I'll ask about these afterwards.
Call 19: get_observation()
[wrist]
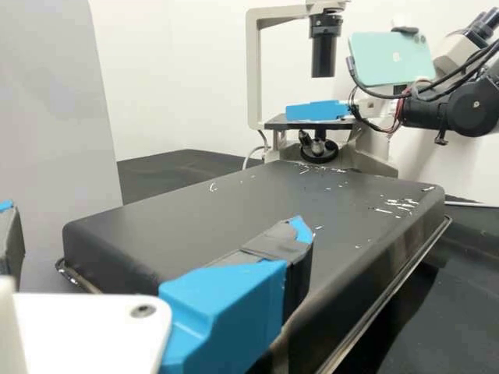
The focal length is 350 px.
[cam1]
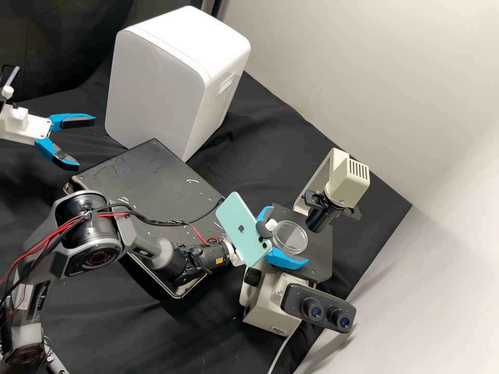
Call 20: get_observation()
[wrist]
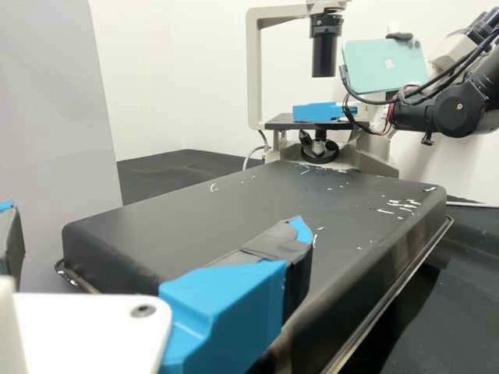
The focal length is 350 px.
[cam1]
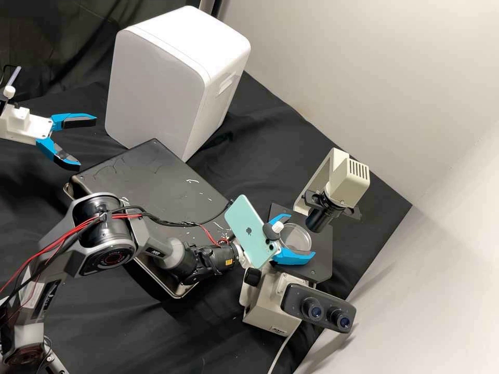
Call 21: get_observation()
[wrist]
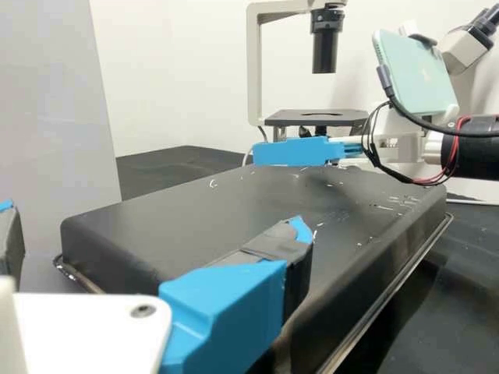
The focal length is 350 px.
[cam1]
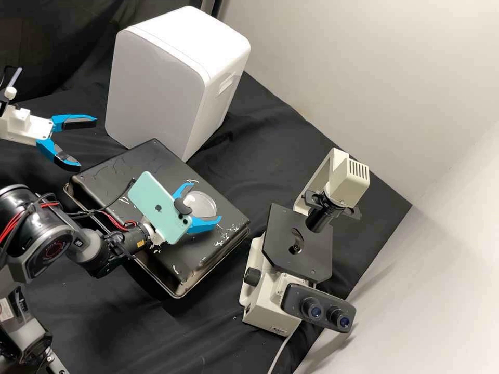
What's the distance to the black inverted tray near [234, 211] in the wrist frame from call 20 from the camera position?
32.8cm

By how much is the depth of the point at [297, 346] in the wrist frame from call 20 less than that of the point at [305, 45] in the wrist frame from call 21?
60.6cm

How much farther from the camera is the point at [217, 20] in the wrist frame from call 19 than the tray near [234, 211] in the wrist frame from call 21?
60.2cm

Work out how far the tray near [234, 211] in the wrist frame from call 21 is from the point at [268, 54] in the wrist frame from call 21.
63.0cm

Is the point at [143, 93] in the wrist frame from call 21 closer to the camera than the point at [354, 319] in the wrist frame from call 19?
No

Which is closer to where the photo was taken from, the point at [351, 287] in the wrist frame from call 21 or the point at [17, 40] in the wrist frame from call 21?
The point at [351, 287] in the wrist frame from call 21

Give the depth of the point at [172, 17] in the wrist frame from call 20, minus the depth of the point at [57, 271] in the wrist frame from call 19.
71.0cm

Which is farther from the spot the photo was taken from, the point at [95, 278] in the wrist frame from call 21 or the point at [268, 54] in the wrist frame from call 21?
The point at [268, 54] in the wrist frame from call 21

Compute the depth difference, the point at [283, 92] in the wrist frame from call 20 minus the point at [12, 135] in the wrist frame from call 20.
55.4cm

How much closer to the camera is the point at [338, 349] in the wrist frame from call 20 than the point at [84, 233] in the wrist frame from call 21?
6.6cm

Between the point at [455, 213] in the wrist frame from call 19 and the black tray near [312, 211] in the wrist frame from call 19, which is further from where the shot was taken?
The point at [455, 213] in the wrist frame from call 19

